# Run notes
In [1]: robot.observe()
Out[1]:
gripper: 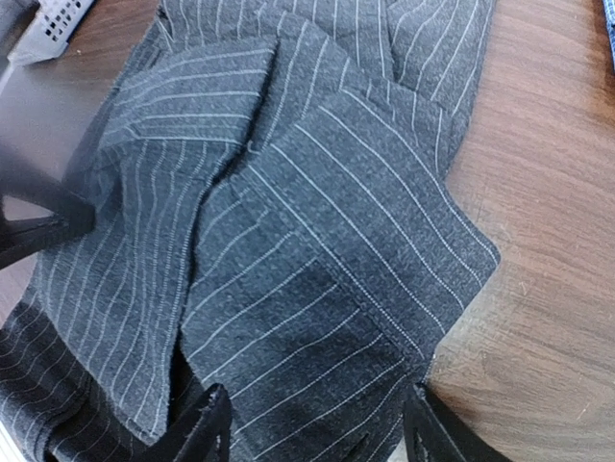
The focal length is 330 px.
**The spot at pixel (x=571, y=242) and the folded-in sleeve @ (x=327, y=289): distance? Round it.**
11 cm

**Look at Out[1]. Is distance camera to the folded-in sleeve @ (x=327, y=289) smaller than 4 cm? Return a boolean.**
False

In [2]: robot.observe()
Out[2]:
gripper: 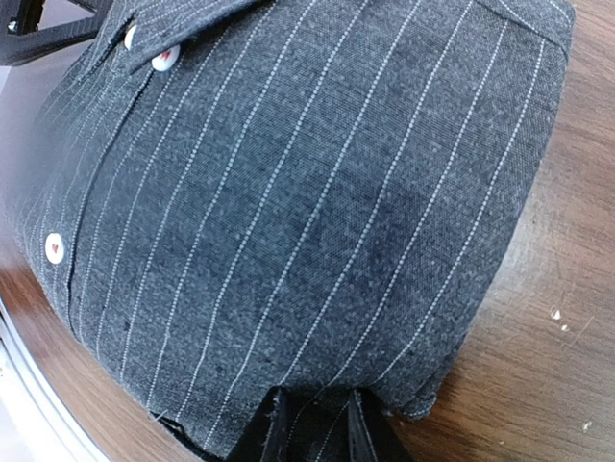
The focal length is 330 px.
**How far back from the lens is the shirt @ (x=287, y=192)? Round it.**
9 cm

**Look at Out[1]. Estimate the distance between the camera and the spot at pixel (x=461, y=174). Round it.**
13 cm

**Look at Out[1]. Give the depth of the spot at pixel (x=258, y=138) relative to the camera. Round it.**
13 cm

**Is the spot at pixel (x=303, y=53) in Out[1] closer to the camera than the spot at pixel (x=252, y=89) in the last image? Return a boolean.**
False

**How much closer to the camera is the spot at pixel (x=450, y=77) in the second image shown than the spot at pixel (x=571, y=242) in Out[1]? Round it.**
3 cm

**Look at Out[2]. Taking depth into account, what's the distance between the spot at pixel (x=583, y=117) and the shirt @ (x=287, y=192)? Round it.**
10 cm

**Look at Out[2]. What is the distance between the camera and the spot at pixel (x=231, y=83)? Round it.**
9 cm

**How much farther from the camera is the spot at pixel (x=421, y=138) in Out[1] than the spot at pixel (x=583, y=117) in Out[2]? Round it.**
5 cm

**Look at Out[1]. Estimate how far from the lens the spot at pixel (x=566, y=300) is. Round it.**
11 cm

